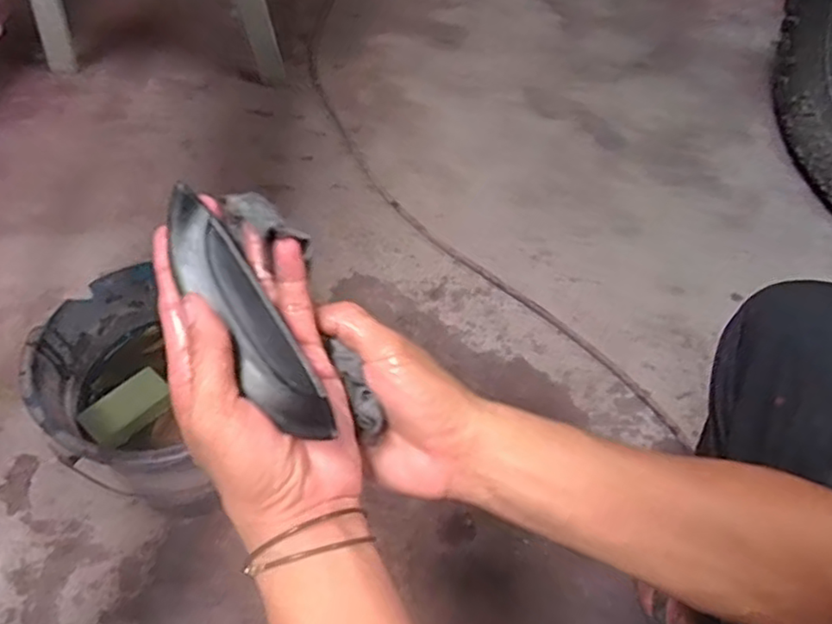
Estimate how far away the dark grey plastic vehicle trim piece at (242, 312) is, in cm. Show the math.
Endpoints: (174, 187), (328, 439)
Real size: about 15.9 cm
Size in pixels = sqrt((328 - 174)^2 + (439 - 187)^2) = 295 px
Focal length: about 650 px
Depth = focal length * real size / size in pixels = 650 * 15.9 / 295 = 35.0 cm
